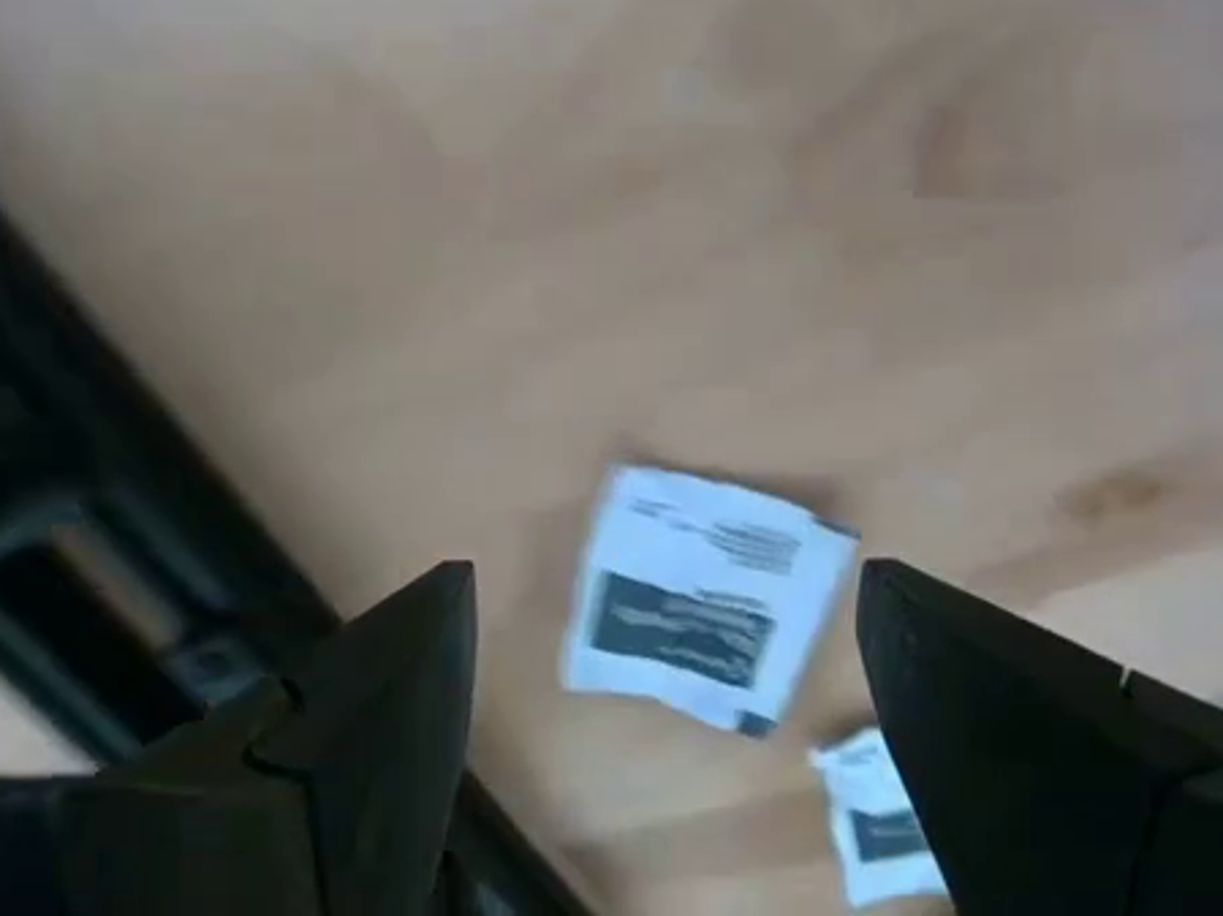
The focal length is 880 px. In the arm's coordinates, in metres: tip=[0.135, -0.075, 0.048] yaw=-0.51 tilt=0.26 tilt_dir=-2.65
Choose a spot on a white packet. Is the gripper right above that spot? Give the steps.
White packet: at (702, 599)
Spot straight below the gripper: (683, 379)
Gap right in the image ≈ 0.007 m
Gap up in the image ≈ -0.047 m
Image right, in the arm's axes = (cos(yaw), sin(yaw)) = (cos(-0.51), sin(-0.51)) = (0.873, -0.488)
Image up, in the arm's axes = (-sin(yaw), cos(yaw)) = (0.488, 0.873)
Move = gap right × image right + gap up × image up = 0.007 × (0.873, -0.488) + (-0.047) × (0.488, 0.873) = (-0.017, -0.044) m
Goal = tip + move = (0.135, -0.075) + (-0.017, -0.044) = (0.118, -0.119) m
Distance to move = √((-0.017)² + (-0.044)²) = 0.047 m
Lined up (within 0.02 m)? 0.047 ≥ 0.02, so no
